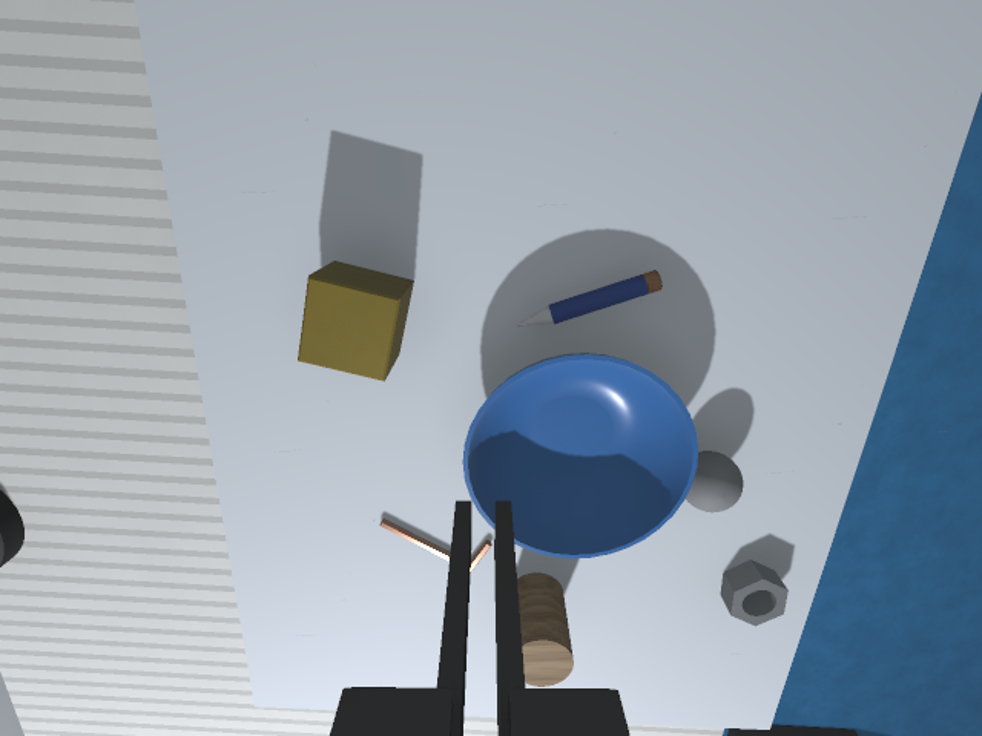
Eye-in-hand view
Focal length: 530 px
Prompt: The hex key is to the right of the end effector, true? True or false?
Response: False

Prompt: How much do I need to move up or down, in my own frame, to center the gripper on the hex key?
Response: Down 0.18 m

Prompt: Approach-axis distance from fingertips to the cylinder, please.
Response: Approximately 0.18 m

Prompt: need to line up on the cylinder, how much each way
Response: Right 0.04 m and down 0.21 m

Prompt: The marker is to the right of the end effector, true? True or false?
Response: True

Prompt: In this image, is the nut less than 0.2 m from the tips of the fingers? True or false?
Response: False

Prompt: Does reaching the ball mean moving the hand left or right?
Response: Right

